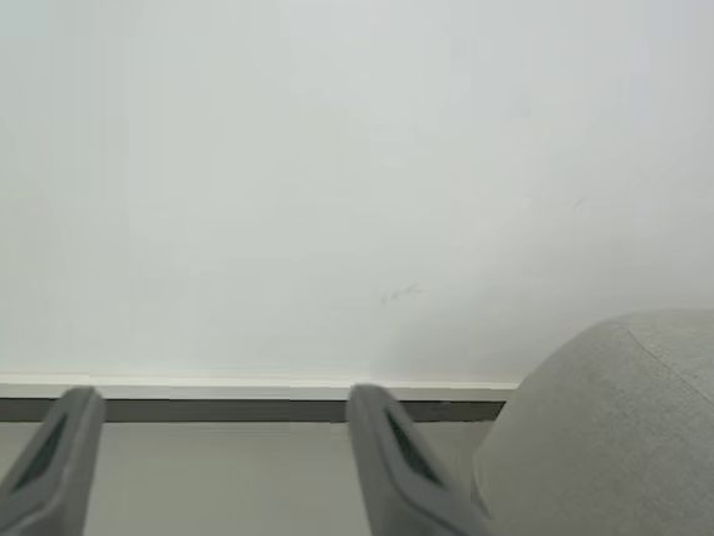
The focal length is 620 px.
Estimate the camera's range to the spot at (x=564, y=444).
0.578 metres.

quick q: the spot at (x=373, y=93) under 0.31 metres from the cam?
No.

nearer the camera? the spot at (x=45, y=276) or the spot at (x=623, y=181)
The spot at (x=45, y=276).

